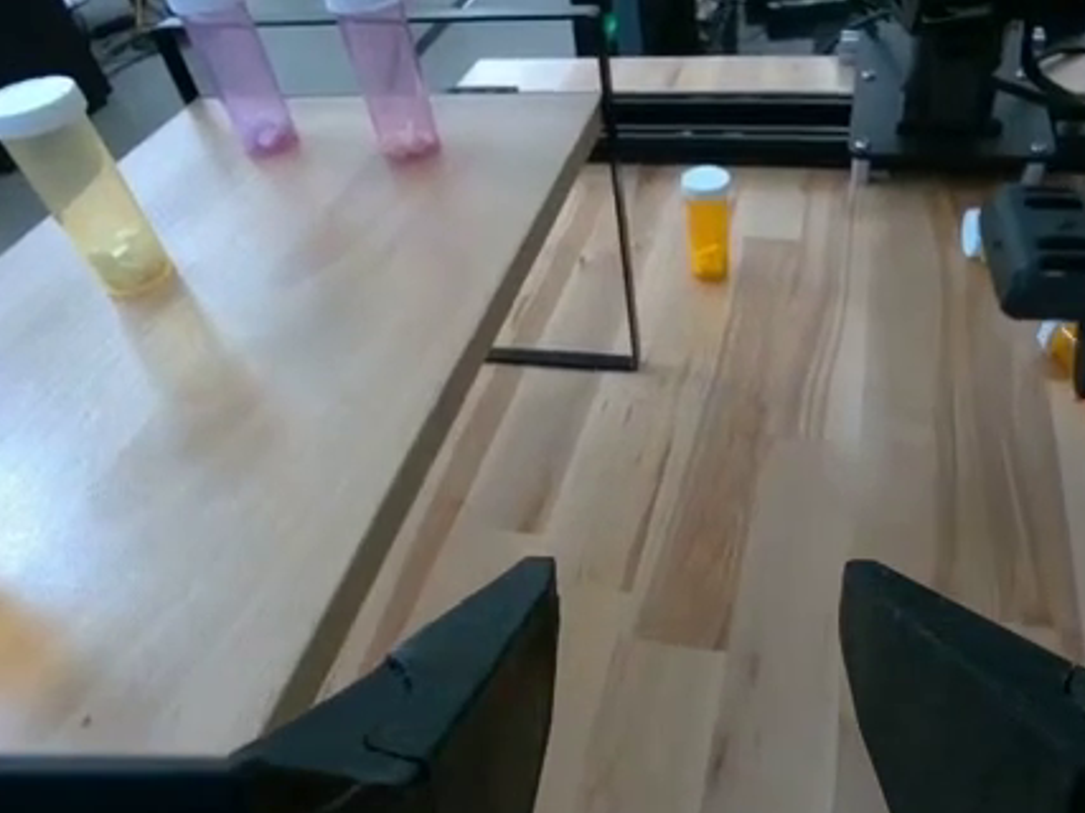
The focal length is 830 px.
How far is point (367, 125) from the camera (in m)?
0.34
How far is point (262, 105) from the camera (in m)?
0.33
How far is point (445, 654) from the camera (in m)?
0.07
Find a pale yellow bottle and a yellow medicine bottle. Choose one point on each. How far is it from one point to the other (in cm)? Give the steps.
Pale yellow bottle: at (34, 110), depth ≈ 22.7 cm
Yellow medicine bottle: at (705, 181), depth ≈ 44.8 cm
Difference across the image ≈ 21.1 cm
Depth difference = 44.8 − 22.7 = 22.1 cm
Distance = √(difference across the image² + depth difference²) = √(21.1² + 22.1²) = 30.6 cm
